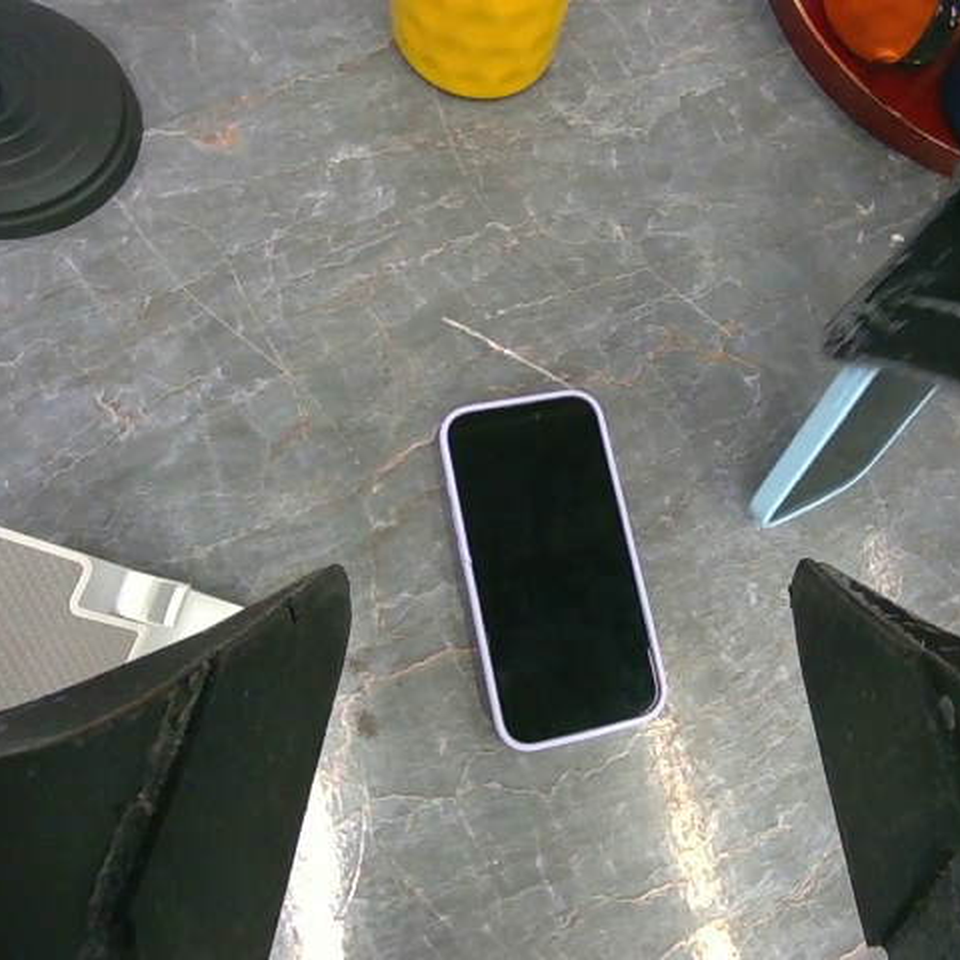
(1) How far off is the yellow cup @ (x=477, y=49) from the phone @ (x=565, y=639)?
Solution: 10.7 in.
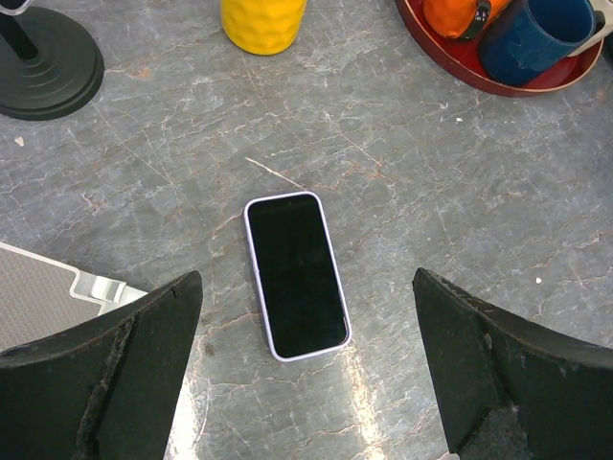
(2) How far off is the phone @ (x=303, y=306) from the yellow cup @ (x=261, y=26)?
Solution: 10.6 in.
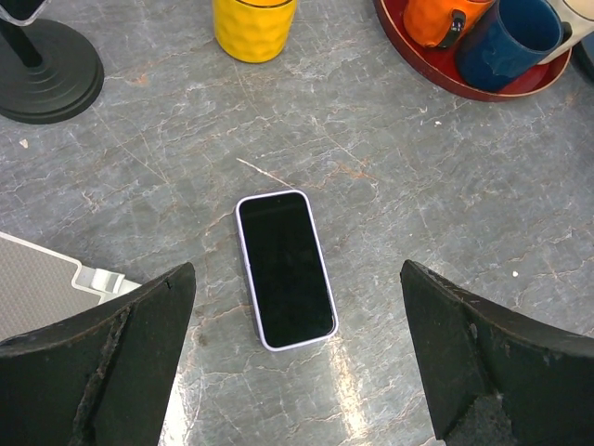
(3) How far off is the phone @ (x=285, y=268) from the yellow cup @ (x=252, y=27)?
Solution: 9.6 in.
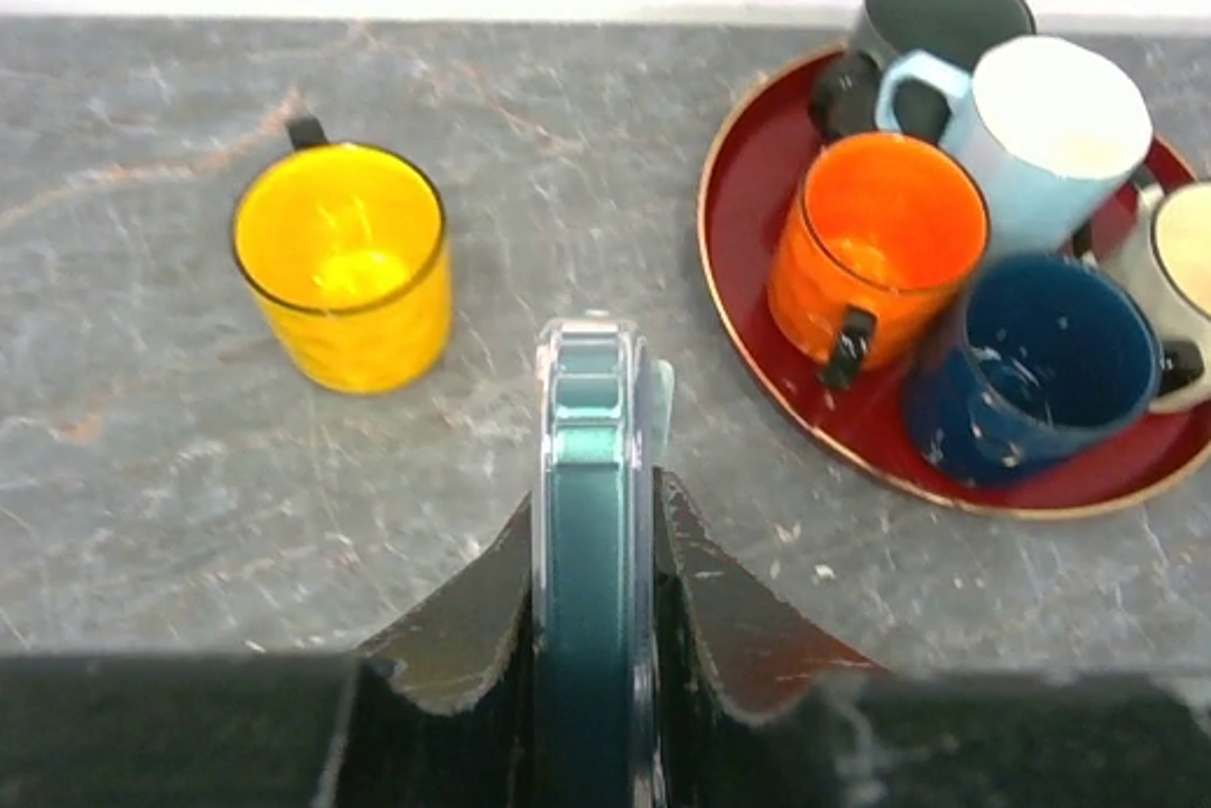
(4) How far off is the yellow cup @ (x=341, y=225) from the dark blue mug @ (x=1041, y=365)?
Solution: 13.5 in.
